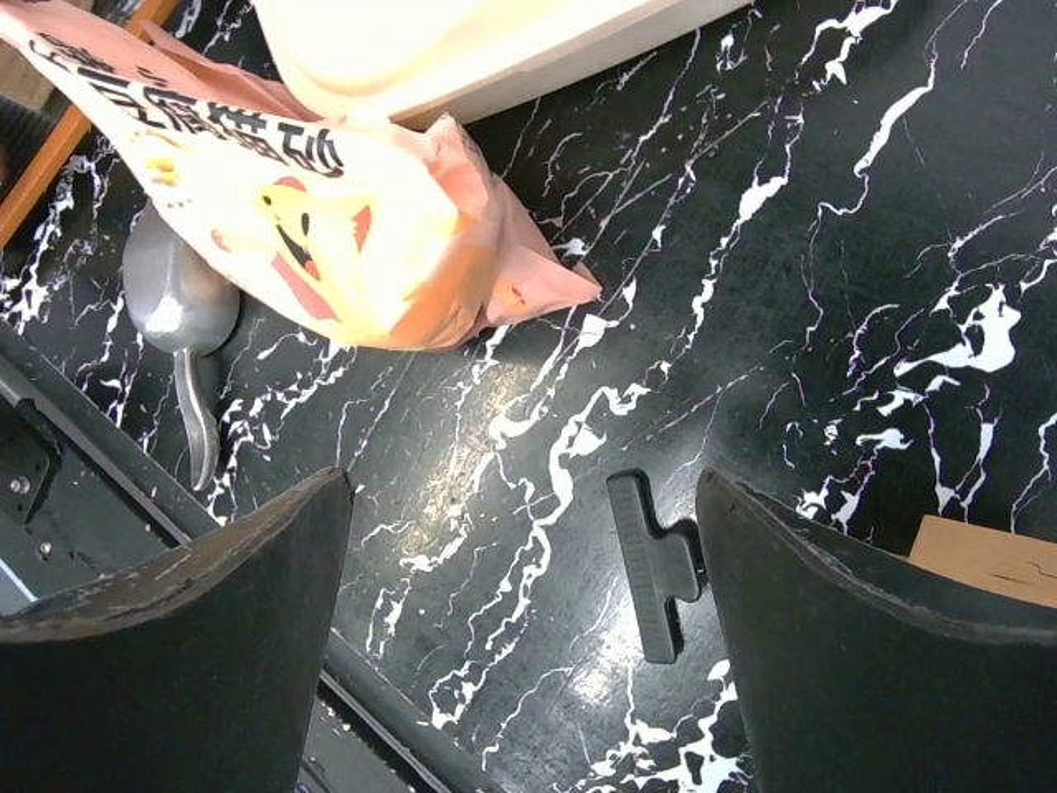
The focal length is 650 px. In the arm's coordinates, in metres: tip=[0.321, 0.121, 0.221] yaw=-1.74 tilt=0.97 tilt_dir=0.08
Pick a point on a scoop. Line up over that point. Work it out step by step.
Scoop: at (182, 304)
Spot straight below the gripper: (668, 460)
Error right in the picture ≈ -0.311 m
Error up in the picture ≈ 0.104 m
Picture right, in the arm's axes = (cos(yaw), sin(yaw)) = (cos(-1.74), sin(-1.74)) = (-0.168, -0.986)
Picture up, in the arm's axes = (-sin(yaw), cos(yaw)) = (0.986, -0.168)
Move = error right × picture right + error up × picture up = -0.311 × (-0.168, -0.986) + 0.104 × (0.986, -0.168) = (0.155, 0.289) m
Goal = tip + move = (0.321, 0.121) + (0.155, 0.289) = (0.476, 0.410) m
Distance to move = √(0.155² + 0.289²) = 0.328 m
Lined up before the move (within 0.02 m)? 0.328 ≥ 0.02, so no
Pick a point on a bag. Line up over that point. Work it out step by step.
Bag: at (375, 230)
Spot straight below the gripper: (668, 460)
Error right in the picture ≈ -0.097 m
Error up in the picture ≈ 0.098 m
Picture right, in the arm's axes = (cos(yaw), sin(yaw)) = (cos(-1.74), sin(-1.74)) = (-0.168, -0.986)
Picture up, in the arm's axes = (-sin(yaw), cos(yaw)) = (0.986, -0.168)
Move = error right × picture right + error up × picture up = -0.097 × (-0.168, -0.986) + 0.098 × (0.986, -0.168) = (0.113, 0.079) m
Goal = tip + move = (0.321, 0.121) + (0.113, 0.079) = (0.434, 0.200) m
Distance to move = √(0.113² + 0.079²) = 0.138 m
Lined up before the move (within 0.02 m)? 0.138 ≥ 0.02, so no
